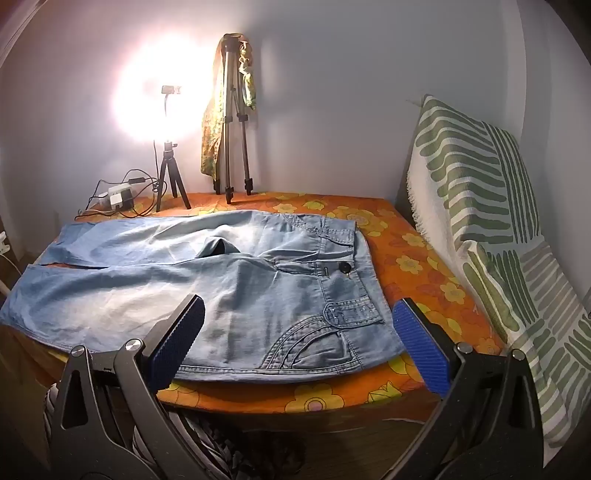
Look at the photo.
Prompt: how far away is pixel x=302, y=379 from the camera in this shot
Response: about 9.7 inches

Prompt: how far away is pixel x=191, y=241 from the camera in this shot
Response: about 19.1 inches

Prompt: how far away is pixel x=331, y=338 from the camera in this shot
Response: about 12.1 inches

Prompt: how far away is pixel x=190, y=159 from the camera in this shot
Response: about 25.9 inches

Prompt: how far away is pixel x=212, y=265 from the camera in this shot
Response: about 15.3 inches

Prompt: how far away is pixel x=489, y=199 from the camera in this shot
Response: about 20.1 inches

